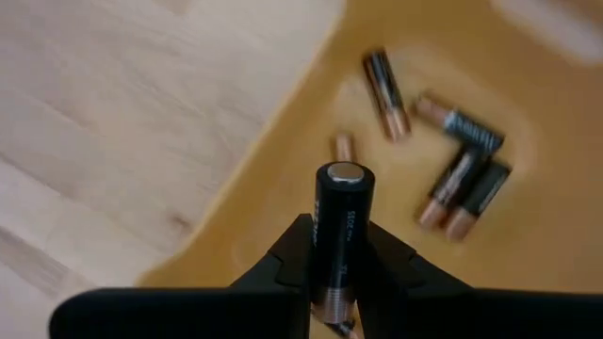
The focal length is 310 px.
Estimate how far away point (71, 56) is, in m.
0.195
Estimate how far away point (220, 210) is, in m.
0.193
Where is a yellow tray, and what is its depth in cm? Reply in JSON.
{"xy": [478, 53], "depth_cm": 16.6}
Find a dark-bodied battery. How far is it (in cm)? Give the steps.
Position in the image: (344, 178)
Opposite edges: (312, 241), (362, 244)
Apparent size = √((362 − 312)² + (244 − 241)²) = 50 px
Actual size ≈ 1.3 cm
Distance = focal length × actual size / apparent size = 310 × 1.3 / 50 = 8.1 cm
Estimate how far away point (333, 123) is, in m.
0.179
